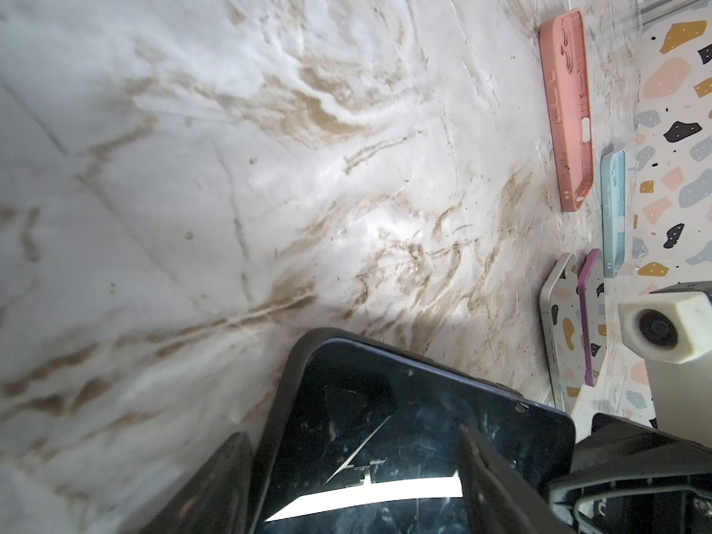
**Question:** Drag the phone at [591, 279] horizontally toward the nearest side edge of the frame. Which of its sides is at the back, right or left? Answer in JSON.
**Answer:** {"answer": "left"}

**Question:** Suppose two copies of the phone slid sideways at the same speed in opposite directions. Which way, right or left, is the one that exits the photo first going? Answer in JSON.
**Answer:** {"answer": "right"}

